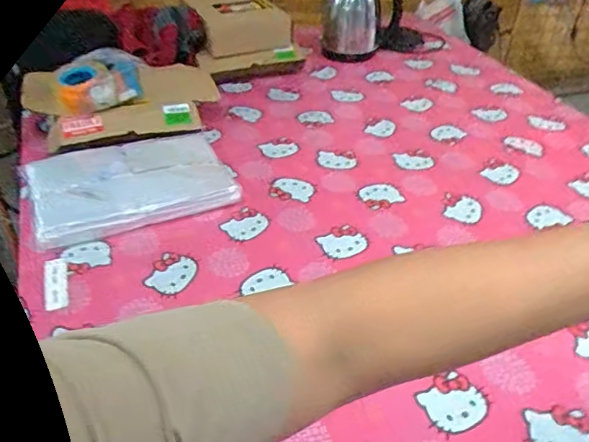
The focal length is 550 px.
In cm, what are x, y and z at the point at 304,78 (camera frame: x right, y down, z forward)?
(2.7, -36.5, 142.2)

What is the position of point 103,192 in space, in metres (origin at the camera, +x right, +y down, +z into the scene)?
(-0.321, -0.048, 0.931)

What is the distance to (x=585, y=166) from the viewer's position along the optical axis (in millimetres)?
1125

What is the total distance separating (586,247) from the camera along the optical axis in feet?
1.061

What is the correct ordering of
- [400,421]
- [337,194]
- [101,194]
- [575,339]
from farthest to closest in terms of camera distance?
[337,194] → [101,194] → [575,339] → [400,421]

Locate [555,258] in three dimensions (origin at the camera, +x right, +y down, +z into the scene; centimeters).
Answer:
(15.3, 2.2, 32.5)

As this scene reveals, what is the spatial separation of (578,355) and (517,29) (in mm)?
1880

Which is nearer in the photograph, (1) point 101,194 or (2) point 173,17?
(1) point 101,194

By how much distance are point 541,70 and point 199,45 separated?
1640 mm

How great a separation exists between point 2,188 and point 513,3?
193.3cm

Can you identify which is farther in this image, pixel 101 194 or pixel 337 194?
pixel 337 194

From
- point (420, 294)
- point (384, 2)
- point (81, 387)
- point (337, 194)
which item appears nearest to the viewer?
point (81, 387)

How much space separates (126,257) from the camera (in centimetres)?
87.8

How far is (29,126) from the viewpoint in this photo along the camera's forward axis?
116.8cm

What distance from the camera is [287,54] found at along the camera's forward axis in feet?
4.529

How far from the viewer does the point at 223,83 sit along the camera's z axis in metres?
1.361

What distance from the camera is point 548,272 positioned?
12.80 inches

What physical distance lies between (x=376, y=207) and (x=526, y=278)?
663 mm

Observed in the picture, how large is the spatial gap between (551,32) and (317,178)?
155.0 cm

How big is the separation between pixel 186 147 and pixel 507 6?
1.639 meters

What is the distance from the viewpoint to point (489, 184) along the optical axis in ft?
3.476

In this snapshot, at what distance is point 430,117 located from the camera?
1.266m

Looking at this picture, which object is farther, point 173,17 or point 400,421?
point 173,17
